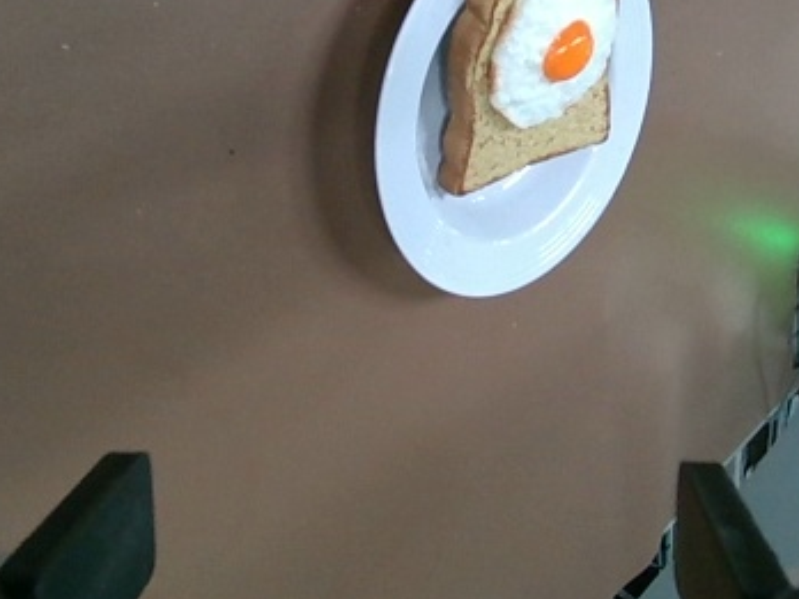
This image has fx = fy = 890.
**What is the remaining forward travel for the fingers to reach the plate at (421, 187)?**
28.9 centimeters.

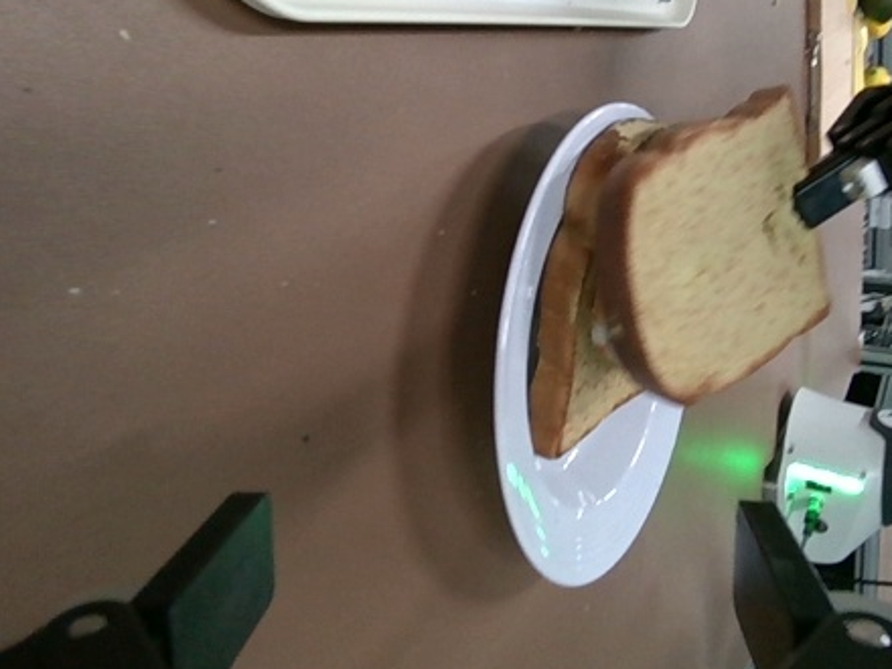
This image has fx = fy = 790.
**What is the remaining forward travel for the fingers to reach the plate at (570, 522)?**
17.6 centimeters.

